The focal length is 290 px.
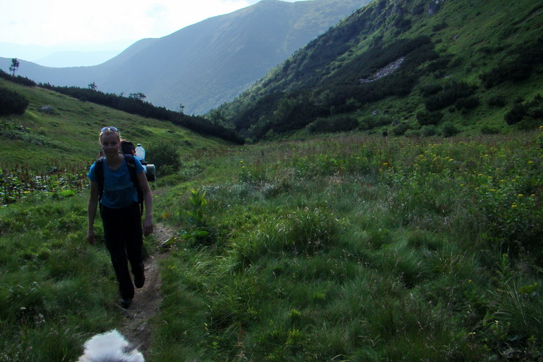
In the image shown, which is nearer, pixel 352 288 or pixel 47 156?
pixel 352 288

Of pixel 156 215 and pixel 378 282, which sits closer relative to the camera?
pixel 378 282

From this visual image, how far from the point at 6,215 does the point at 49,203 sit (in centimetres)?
114

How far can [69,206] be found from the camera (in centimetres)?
631

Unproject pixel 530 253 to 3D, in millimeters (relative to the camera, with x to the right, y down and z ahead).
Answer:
(2973, 834, 3394)

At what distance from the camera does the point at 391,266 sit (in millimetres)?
3432

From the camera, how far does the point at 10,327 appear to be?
2490 millimetres

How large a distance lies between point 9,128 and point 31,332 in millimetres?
30908

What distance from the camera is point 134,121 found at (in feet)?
151

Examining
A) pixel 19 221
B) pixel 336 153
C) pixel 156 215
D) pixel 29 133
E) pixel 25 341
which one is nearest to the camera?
pixel 25 341

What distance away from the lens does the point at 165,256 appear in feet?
15.1

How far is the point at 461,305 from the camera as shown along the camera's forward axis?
108 inches

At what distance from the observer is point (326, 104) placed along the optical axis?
200 ft

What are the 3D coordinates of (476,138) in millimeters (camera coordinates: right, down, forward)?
(8825, -1846, 12680)

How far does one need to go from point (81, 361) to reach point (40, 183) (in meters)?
9.61

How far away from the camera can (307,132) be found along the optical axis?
2082 inches

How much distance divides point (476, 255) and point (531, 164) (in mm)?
3448

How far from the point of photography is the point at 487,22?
52.5 m

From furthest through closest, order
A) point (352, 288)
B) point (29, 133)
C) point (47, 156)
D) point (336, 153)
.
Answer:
1. point (29, 133)
2. point (47, 156)
3. point (336, 153)
4. point (352, 288)

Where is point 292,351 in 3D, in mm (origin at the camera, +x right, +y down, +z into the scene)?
(166, 1381, 2389)

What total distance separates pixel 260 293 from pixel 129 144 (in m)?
2.54

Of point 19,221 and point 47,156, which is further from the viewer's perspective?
point 47,156

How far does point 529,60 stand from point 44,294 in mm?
46243
